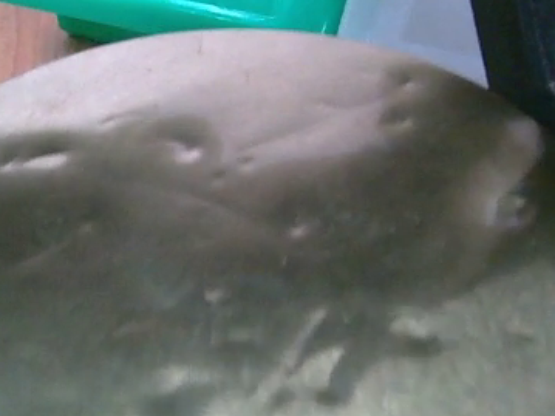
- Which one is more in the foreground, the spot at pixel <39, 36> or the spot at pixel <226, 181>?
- The spot at pixel <226, 181>
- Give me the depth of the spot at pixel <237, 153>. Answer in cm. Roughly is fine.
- 7 centimetres
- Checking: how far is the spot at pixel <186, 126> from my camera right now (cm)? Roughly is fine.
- 7 centimetres
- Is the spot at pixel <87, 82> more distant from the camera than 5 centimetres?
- Yes
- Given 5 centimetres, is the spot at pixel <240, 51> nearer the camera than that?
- No
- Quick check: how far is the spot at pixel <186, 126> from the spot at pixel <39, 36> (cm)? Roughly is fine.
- 18 centimetres
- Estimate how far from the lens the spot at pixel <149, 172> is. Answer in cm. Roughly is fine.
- 7 centimetres
